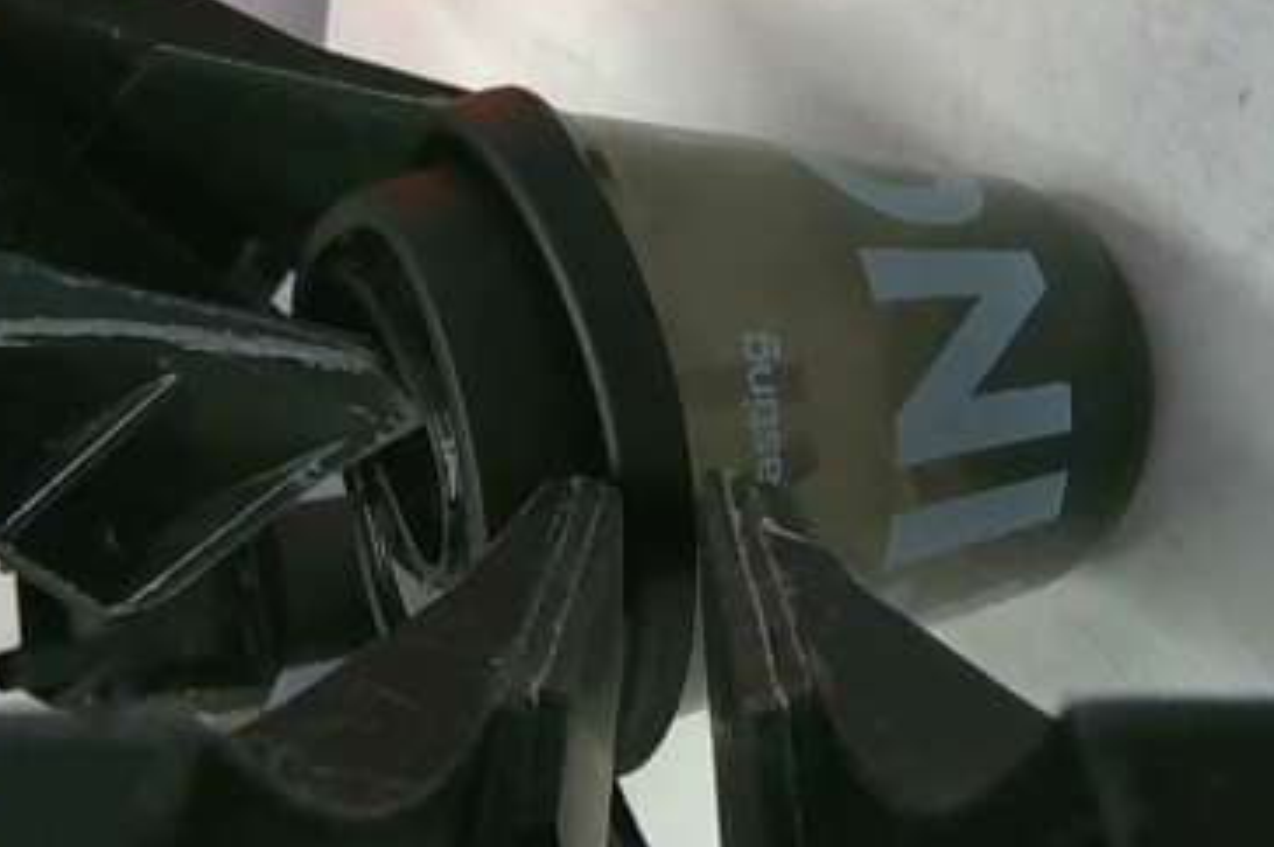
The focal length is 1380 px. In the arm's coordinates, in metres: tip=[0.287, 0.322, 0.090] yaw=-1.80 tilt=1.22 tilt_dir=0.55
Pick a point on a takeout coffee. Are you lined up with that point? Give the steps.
Takeout coffee: pixel (925, 379)
Going straight down, the gripper lands at: (664, 456)
Gap right in the picture ≈ -0.009 m (measured in the arm's xy plane; from this camera angle, the point appears right of the landing spot)
Gap up in the picture ≈ 0.003 m
Picture right, in the arm's axes = (cos(yaw), sin(yaw)) = (cos(-1.80), sin(-1.80)) = (-0.227, -0.974)
Picture up, in the arm's axes = (-sin(yaw), cos(yaw)) = (0.974, -0.227)
Move = gap right · picture right + gap up · picture up = -0.009 · (-0.227, -0.974) + 0.003 · (0.974, -0.227) = (0.005, 0.008) m
New position = tip + move = (0.287, 0.322) + (0.005, 0.008) = (0.292, 0.330) m
Length of the move = √(0.005² + 0.008²) = 0.009 m
Lined up (within 0.02 m)? 0.009 < 0.02, so yes
